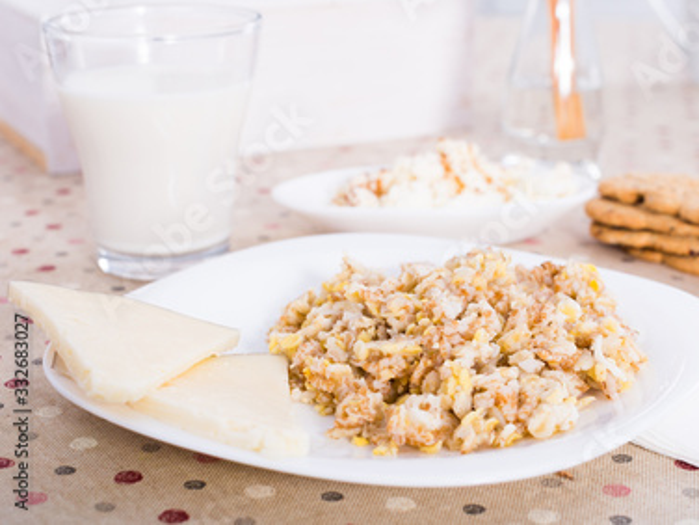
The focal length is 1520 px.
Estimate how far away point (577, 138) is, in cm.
87.2
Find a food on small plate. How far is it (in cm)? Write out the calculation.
Pixel: (458, 350)
Edges: (272, 350), (636, 347)
Size in pixels = √((636 - 272)² + (350 - 347)²) = 364 px
Actual size ≈ 12.6 cm
Distance = focal length · actual size / size in pixels = 1520 · 12.6 / 364 = 52.6 cm
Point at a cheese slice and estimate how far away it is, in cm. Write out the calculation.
Pixel: (119, 339)
Edges: (10, 298), (233, 347)
Size in pixels = √((233 - 10)² + (347 - 298)²) = 228 px
Actual size ≈ 7.6 cm
Distance = focal length · actual size / size in pixels = 1520 · 7.6 / 228 = 50.7 cm
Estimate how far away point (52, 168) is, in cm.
84.7
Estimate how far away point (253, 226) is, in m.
0.77
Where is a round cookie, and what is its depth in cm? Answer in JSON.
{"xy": [698, 246], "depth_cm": 69.5}
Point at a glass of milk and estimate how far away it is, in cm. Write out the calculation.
Pixel: (155, 125)
Edges: (151, 6), (160, 276)
Size in pixels = √((160 - 151)² + (276 - 6)²) = 270 px
Actual size ≈ 11.9 cm
Distance = focal length · actual size / size in pixels = 1520 · 11.9 / 270 = 67.0 cm
